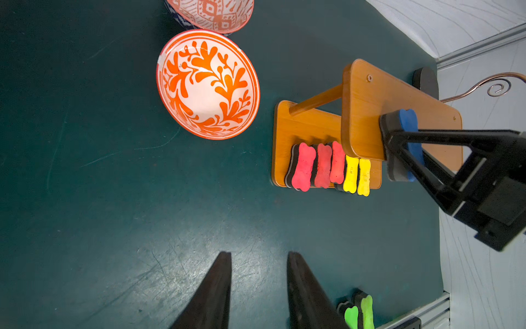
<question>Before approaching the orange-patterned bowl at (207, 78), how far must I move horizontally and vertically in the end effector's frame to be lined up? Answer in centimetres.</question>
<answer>Shift 6.9 cm left and 6.7 cm up.</answer>
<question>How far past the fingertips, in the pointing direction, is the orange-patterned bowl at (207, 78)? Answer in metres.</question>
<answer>About 0.198 m, forward only.</answer>
